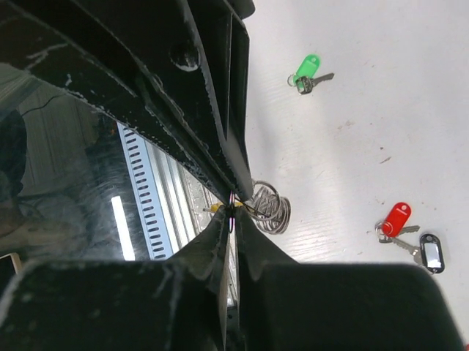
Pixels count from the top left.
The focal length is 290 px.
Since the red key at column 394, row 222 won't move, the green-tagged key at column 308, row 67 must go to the right in the image to meet it.
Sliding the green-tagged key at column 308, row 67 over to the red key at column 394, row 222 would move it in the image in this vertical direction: down.
